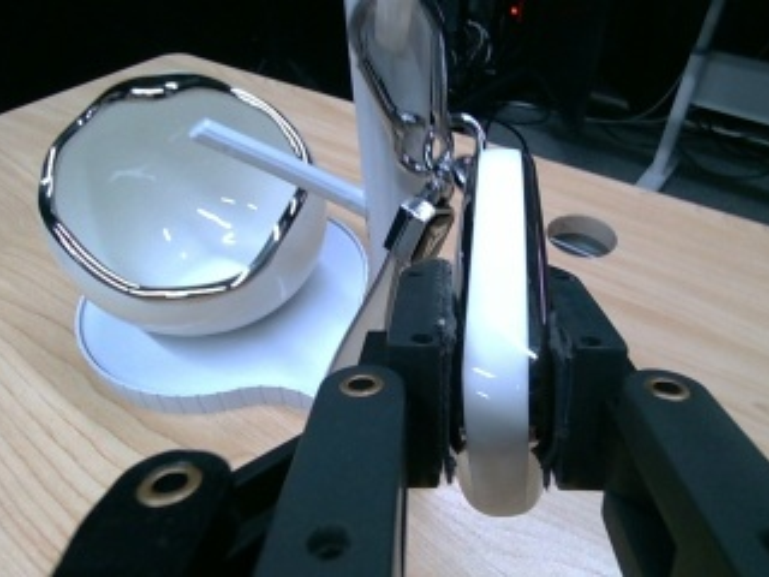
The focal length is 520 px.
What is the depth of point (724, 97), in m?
1.368
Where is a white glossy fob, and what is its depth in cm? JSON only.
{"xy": [498, 313], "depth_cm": 8.6}
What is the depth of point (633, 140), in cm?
175.3
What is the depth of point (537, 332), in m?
0.084
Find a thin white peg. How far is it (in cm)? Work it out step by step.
Position in the image: (275, 164)
Opposite edges: (195, 126), (364, 202)
Apparent size = √((364 − 195)² + (202 − 126)²) = 185 px
Real size ≈ 4.9 cm
Distance from the camera = focal length × real size / apparent size = 520 × 4.9 / 185 = 13.8 cm
